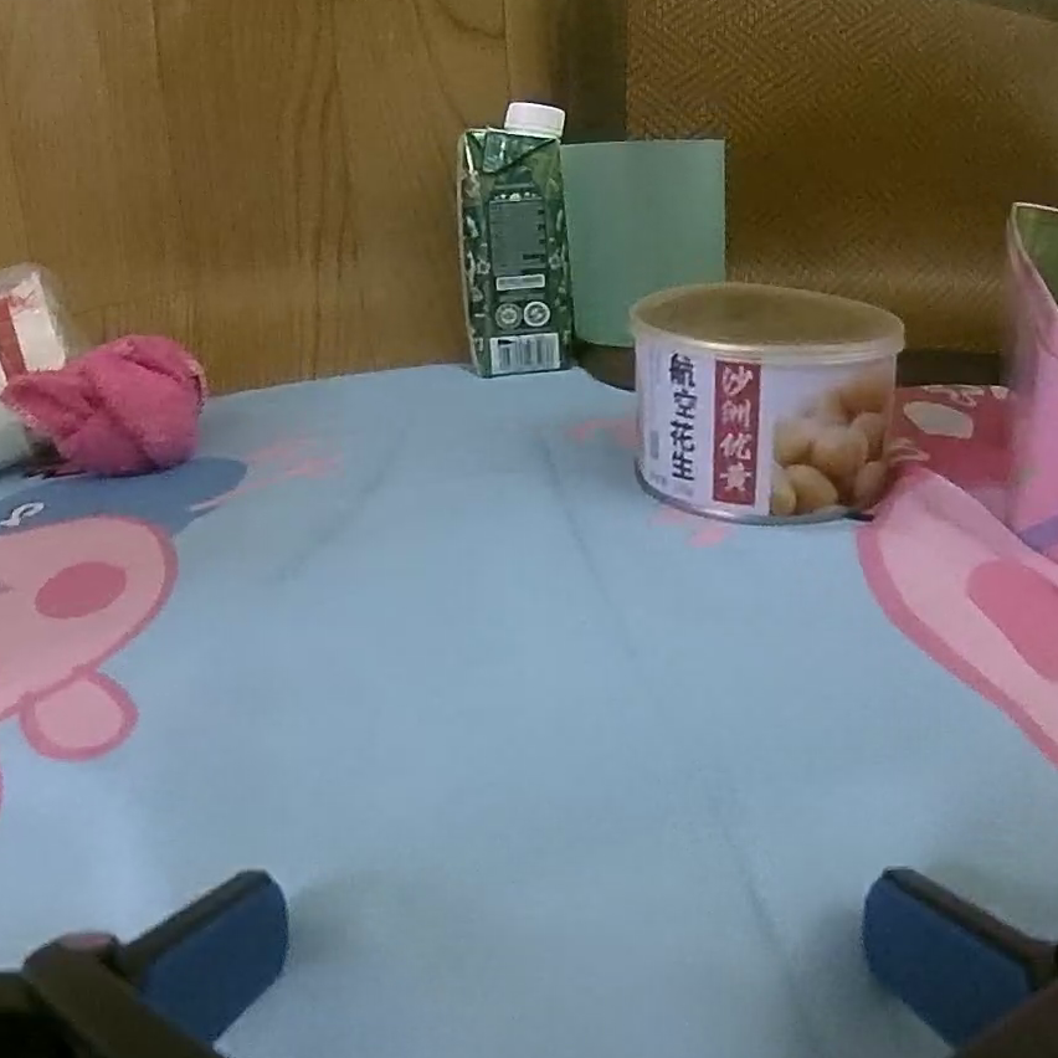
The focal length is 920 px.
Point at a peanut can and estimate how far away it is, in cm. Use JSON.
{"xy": [761, 419], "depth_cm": 24.0}
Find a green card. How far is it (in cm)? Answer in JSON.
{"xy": [647, 236], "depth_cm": 39.3}
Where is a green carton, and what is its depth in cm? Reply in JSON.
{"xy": [517, 255], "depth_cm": 38.5}
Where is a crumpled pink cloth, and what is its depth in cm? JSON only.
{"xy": [109, 406], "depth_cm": 29.7}
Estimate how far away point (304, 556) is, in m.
0.25
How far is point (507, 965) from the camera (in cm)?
14.0
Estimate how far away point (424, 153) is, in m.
0.41
